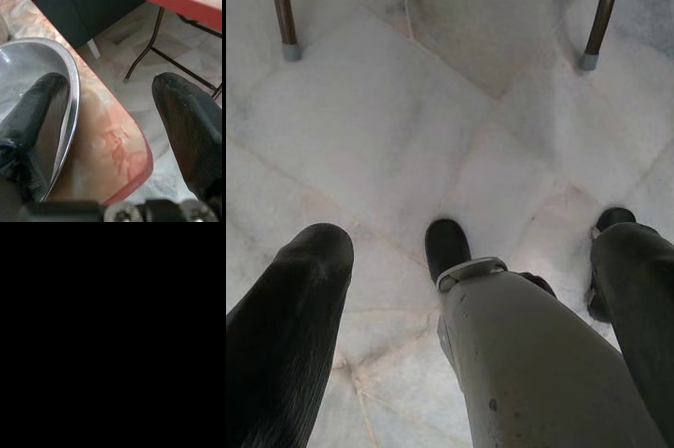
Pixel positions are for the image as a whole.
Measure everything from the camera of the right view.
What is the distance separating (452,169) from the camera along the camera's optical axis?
60.3 centimetres

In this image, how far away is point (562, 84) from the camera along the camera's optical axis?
0.607m

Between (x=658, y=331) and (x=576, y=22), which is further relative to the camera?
(x=576, y=22)

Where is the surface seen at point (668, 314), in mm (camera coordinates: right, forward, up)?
(41, 71, -17)

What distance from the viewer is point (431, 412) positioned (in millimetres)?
625

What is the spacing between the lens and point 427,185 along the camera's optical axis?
602 millimetres

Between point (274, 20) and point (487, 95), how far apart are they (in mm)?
342

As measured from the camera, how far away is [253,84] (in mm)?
574

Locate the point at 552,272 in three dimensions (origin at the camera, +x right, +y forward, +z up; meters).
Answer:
(0.168, 0.626, -0.079)

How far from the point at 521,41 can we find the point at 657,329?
61.4 centimetres

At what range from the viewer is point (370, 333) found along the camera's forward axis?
2.003ft

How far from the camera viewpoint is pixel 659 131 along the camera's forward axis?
2.045ft

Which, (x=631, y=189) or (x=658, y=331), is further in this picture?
(x=631, y=189)

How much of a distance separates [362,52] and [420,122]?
14.0cm

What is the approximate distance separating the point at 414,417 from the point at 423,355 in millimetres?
107

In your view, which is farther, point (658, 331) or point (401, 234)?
point (401, 234)
